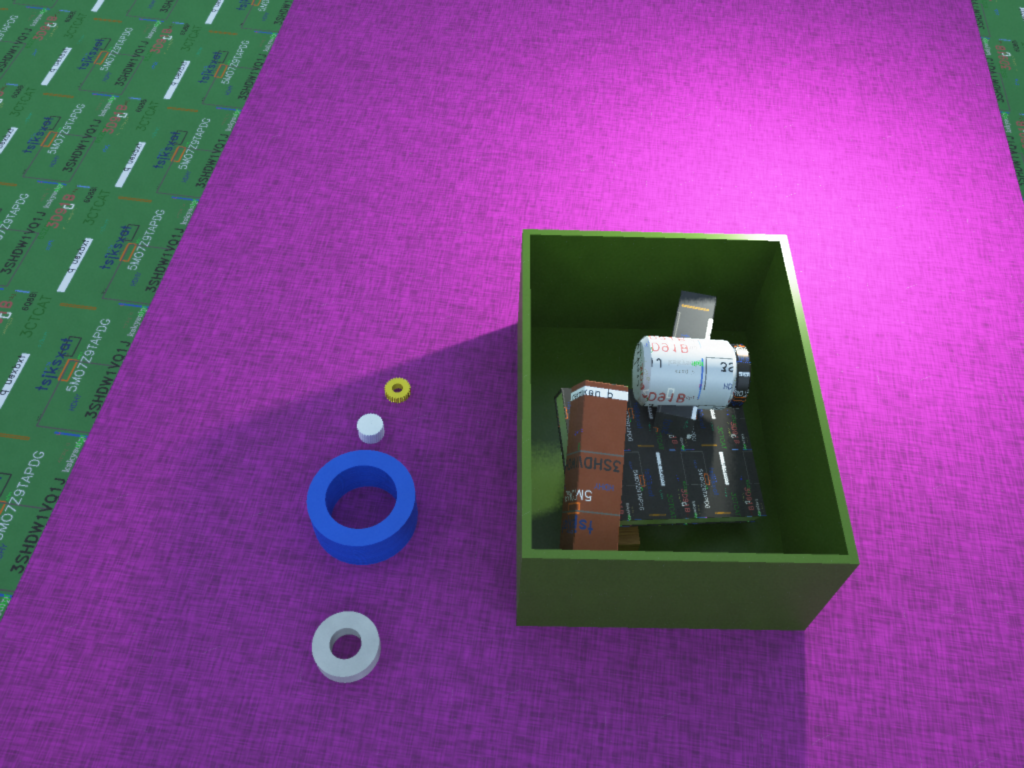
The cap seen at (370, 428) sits 41.6 in from the camera.
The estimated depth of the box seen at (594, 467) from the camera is 34.7 in.
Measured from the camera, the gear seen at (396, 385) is 43.6 in away.
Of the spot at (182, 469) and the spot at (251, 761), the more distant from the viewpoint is the spot at (182, 469).
